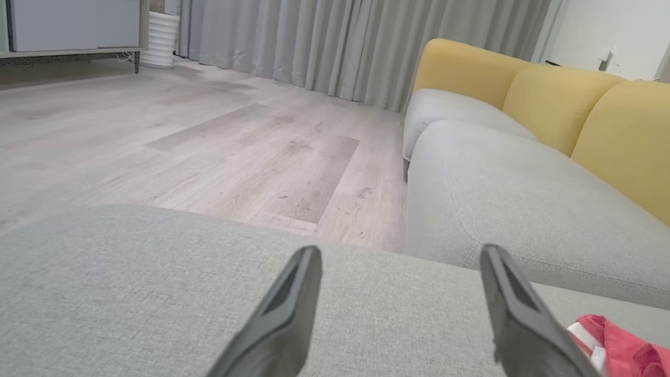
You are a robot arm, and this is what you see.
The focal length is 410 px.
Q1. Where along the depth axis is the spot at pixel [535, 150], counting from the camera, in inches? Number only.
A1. 48.0

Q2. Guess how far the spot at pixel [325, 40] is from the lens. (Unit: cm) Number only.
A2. 359.1

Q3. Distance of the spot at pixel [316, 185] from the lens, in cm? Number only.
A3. 159.5

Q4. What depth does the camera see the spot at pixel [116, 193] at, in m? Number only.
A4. 1.234

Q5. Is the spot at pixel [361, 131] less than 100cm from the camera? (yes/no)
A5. No.

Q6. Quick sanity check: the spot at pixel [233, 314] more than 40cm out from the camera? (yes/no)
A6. No.

